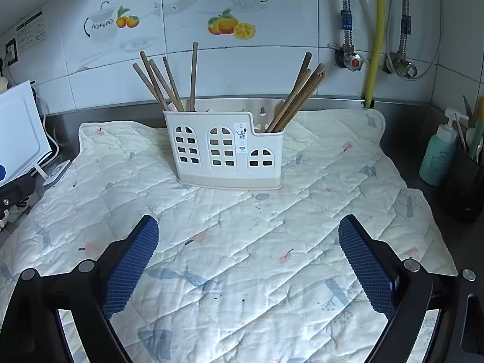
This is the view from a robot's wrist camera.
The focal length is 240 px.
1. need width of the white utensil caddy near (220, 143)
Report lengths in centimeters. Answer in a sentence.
The width across the white utensil caddy near (220, 143) works out to 18.7 cm.
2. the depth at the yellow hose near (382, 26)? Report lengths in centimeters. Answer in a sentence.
From where the picture was taken, the yellow hose near (382, 26) is about 37.3 cm away.
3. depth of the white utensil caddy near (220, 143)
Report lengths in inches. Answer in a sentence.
Measured from the camera, the white utensil caddy near (220, 143) is 14.5 in away.
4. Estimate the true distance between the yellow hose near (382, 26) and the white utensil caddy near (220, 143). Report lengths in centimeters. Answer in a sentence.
A string stretched from the yellow hose near (382, 26) to the white utensil caddy near (220, 143) would measure 40.2 cm.
